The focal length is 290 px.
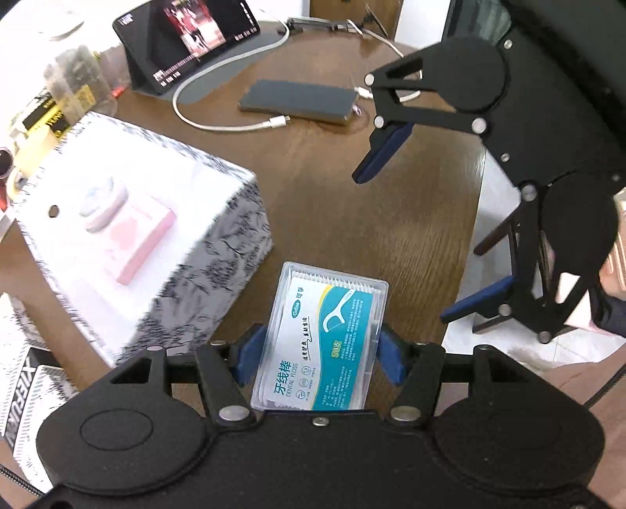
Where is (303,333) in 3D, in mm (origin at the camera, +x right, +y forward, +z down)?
(-8, 133, 34)

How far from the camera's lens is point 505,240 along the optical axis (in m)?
1.09

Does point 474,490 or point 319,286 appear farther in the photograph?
point 319,286

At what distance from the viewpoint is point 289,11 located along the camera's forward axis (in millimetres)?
817

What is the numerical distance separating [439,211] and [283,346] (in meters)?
0.22

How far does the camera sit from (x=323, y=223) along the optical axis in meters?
0.27

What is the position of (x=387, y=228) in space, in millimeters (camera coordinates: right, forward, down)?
(62, 272, -29)

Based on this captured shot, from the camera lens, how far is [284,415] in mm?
60

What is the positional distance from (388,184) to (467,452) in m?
0.28

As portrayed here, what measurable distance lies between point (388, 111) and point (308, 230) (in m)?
0.14

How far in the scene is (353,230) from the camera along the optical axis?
270 millimetres

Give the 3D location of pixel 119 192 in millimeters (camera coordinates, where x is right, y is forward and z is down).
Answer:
(-227, 268, -76)

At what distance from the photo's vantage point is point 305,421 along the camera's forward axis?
0.191 feet

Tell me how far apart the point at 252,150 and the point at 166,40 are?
315 mm

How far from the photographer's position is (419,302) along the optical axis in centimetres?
24.1

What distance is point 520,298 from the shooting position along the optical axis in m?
0.15

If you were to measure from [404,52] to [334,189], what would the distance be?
38.7 cm

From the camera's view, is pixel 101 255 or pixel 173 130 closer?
pixel 101 255

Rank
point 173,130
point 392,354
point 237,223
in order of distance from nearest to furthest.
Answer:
point 392,354
point 237,223
point 173,130

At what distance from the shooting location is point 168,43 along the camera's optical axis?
35.2 centimetres

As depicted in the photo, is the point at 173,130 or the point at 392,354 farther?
the point at 173,130

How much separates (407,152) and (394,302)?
181 millimetres

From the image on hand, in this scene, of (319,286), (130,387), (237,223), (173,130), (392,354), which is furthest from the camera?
(173,130)
